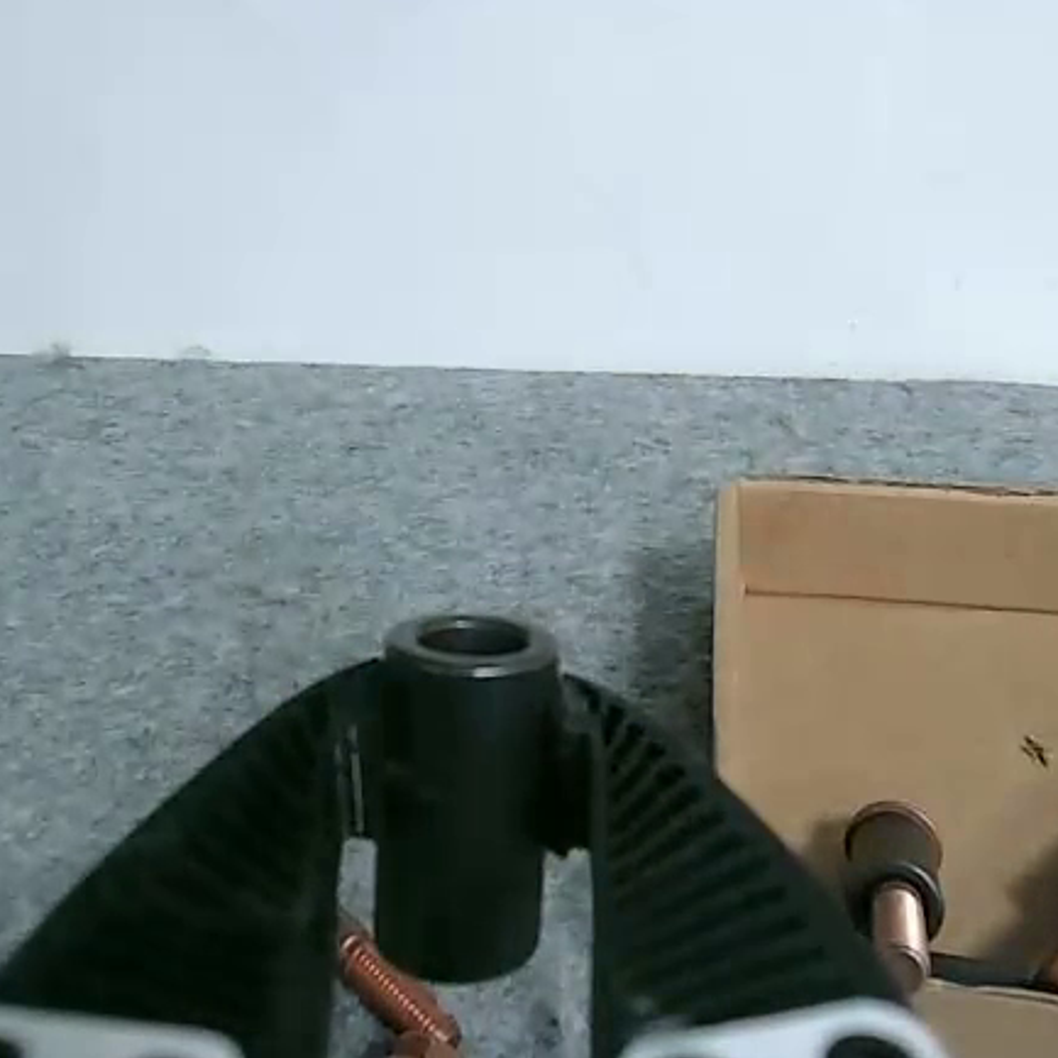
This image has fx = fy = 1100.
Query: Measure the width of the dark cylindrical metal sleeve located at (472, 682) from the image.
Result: 1.7 centimetres
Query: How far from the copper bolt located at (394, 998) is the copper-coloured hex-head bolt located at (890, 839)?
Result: 10.6 centimetres
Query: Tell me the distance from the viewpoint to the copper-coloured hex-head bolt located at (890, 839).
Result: 23.1 centimetres
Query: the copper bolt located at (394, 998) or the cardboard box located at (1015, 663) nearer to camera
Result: The copper bolt
